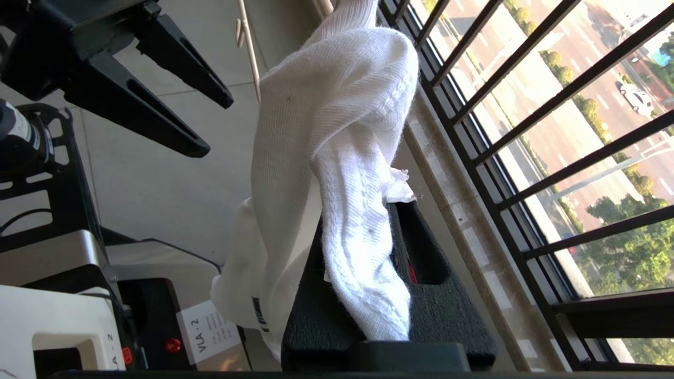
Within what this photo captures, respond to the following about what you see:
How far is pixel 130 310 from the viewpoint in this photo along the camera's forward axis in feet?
1.490

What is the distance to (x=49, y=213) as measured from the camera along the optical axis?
391 mm

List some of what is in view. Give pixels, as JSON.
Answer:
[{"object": "garment", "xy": [326, 106]}]

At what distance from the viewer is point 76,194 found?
1.302 feet

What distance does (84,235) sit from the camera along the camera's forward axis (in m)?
0.386

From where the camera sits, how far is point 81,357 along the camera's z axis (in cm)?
35.2

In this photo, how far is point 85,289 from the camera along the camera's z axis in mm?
380

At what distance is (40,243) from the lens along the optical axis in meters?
0.379

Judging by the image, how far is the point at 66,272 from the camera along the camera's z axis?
1.237ft
